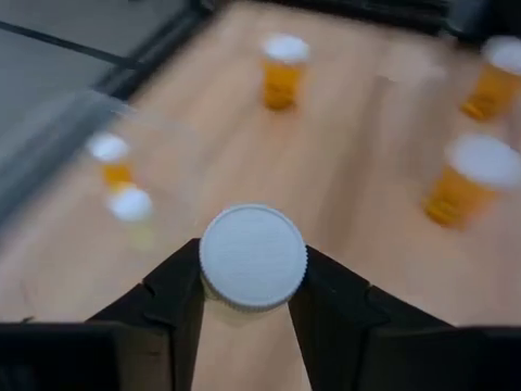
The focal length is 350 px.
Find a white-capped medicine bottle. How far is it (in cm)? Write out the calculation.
Location: (253, 257)
Opposite edges: (199, 259), (307, 259)
Apparent size = 307 − 199 = 108 px
Actual size ≈ 2.6 cm
Distance from the camera = focal length × actual size / apparent size = 350 × 2.6 / 108 = 8.4 cm
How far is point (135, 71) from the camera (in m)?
0.43
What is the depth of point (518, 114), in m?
0.38
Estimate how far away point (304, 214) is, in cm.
30.5
